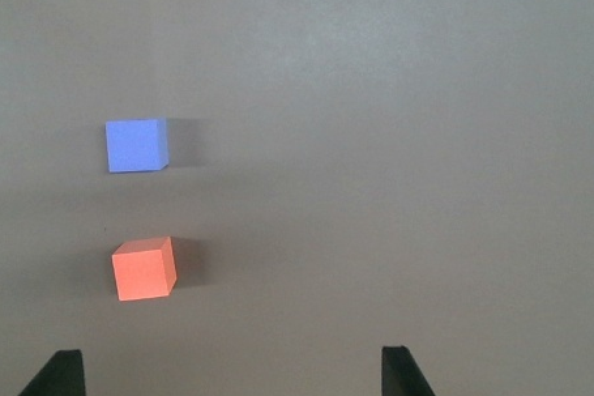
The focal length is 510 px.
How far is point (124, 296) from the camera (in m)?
0.626
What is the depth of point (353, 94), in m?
0.645
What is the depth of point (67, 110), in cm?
65.2
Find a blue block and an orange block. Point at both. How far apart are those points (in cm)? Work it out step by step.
Blue block: pixel (137, 143), depth ≈ 59.3 cm
Orange block: pixel (142, 262), depth ≈ 61.9 cm
Offset across the image ≈ 14.4 cm
Depth offset = 61.9 − 59.3 = 2.6 cm
Total distance = √(offset across the image² + depth offset²) = √(14.4² + 2.6²) = 14.6 cm
